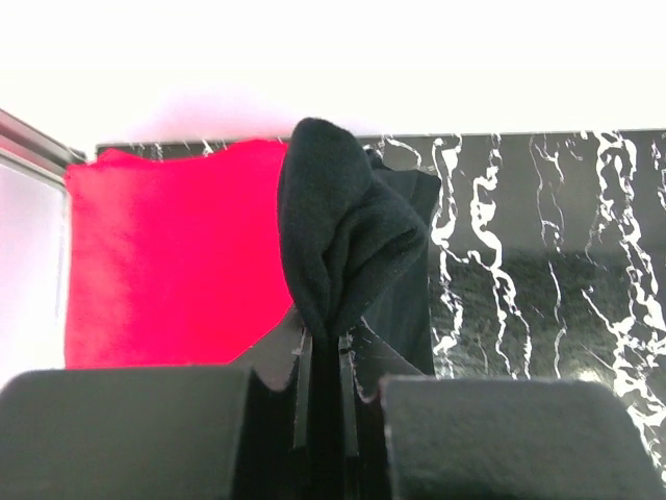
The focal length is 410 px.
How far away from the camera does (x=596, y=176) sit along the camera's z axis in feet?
1.27

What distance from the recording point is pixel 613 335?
1.201 ft

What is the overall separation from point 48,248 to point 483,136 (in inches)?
16.93

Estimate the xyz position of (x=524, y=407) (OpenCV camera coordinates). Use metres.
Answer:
(0.015, 0.013, 0.033)

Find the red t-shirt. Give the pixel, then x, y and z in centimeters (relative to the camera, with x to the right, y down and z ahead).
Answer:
[167, 261], at (-14.8, 0.7, 35.7)

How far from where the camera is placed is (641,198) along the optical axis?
1.263ft

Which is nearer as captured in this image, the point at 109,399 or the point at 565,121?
the point at 109,399

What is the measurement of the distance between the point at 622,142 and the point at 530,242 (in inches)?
5.54

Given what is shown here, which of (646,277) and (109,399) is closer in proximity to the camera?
(109,399)

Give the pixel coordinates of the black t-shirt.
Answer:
[349,218]

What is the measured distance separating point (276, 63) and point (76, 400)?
0.916 feet

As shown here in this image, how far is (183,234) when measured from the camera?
361 millimetres

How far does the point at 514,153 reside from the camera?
39.3 centimetres

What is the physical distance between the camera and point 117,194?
1.192ft

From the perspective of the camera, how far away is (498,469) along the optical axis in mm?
30

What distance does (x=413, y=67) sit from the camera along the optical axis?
0.28m

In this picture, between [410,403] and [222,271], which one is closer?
[410,403]

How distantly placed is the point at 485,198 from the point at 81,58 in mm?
340

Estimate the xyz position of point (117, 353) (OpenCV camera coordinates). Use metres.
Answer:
(-0.184, 0.084, 0.340)
